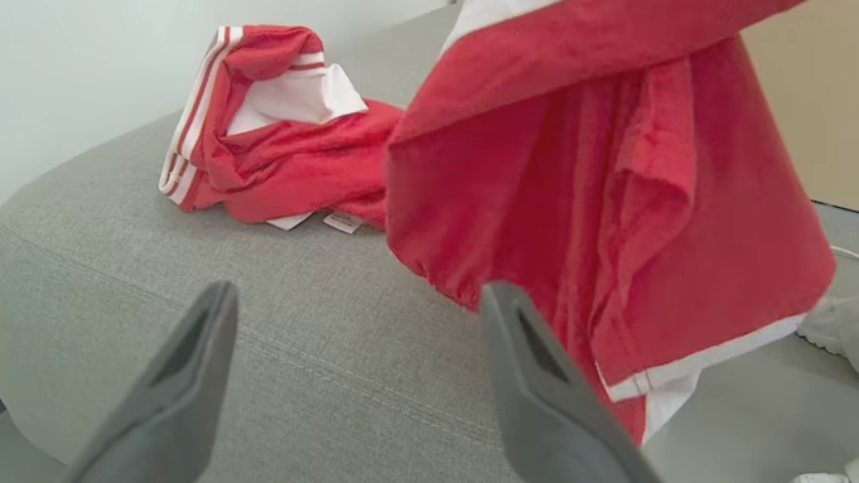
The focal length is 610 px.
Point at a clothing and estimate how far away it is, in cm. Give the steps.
Location: (592, 180)
Opposite edges: (409, 108), (772, 122)
Span in pixels = sqrt((772 - 409)^2 + (122 - 108)^2) = 363 px
True span: about 13.6 cm
Distance = focal length * true span / span in pixels = 610 * 13.6 / 363 = 22.9 cm
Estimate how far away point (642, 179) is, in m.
0.214
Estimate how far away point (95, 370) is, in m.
0.455
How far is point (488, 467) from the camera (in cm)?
35.1
